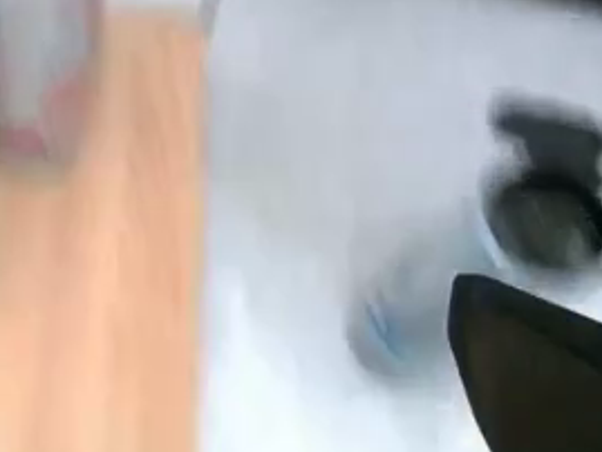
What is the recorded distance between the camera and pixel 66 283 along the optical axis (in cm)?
35.8

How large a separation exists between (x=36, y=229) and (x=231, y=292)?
123 millimetres

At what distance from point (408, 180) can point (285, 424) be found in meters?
0.19

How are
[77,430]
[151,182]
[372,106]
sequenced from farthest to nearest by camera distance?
[372,106], [151,182], [77,430]

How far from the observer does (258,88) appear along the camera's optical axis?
50.5cm

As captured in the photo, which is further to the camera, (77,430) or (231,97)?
(231,97)

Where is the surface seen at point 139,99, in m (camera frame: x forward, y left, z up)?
(0.419, 0.096, 0.075)

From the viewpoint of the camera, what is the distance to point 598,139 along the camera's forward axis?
1.260ft

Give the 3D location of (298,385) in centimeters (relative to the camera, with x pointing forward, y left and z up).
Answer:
(42.1, 0.4, -8.9)

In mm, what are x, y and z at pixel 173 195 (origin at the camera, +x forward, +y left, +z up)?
(398, 72, 17)

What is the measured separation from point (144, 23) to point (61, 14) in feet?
0.58

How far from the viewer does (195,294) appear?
378 millimetres

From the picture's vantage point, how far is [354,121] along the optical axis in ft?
1.69

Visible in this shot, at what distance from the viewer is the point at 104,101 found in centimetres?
41.1

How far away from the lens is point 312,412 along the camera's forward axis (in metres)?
0.42

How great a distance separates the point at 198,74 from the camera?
0.44m

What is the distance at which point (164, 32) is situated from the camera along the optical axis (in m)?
0.45

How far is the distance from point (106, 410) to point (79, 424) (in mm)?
14

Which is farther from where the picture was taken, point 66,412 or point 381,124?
point 381,124

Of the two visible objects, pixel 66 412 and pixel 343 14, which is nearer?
pixel 66 412

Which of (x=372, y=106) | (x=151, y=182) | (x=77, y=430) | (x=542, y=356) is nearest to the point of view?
(x=542, y=356)

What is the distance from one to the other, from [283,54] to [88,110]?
0.562ft

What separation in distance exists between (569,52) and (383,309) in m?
0.31
